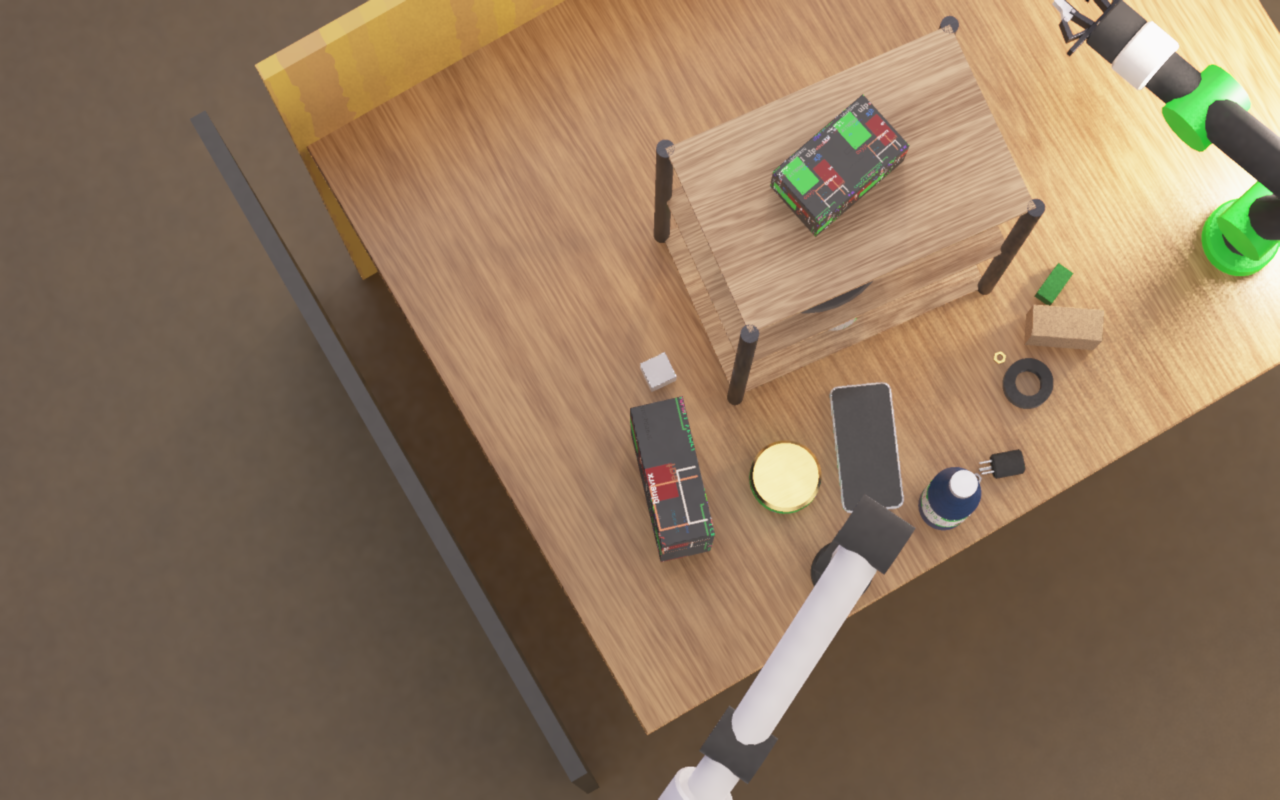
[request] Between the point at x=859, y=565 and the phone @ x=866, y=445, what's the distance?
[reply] around 2.2 ft
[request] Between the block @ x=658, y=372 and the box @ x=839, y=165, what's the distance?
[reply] around 1.8 ft
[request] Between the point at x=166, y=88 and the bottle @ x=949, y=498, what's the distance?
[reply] around 5.5 ft
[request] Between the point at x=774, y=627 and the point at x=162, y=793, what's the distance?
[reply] around 4.1 ft
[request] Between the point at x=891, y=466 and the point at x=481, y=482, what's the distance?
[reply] around 3.4 ft
